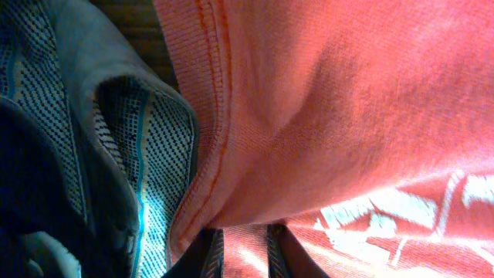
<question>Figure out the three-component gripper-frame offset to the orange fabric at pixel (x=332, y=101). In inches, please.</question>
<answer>right 1.1 inches, up 1.9 inches, forward 0.2 inches</answer>
